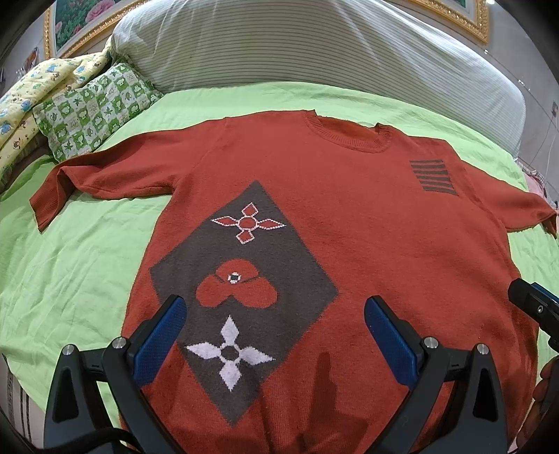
In camera coordinates, the spot at pixel (251, 315) has a depth of 6 in.
The picture puts the spot at pixel (168, 398) at a depth of 4 in.
From the lens, the spot at pixel (431, 96) is about 16 in away.
Seen from the camera, the spot at pixel (265, 281) lies at a depth of 7 in.
In this photo, of the spot at pixel (354, 175) and the spot at pixel (404, 211), the one closer to the camera is the spot at pixel (404, 211).
The estimated depth of the spot at pixel (129, 91) from the camera is 16 in.
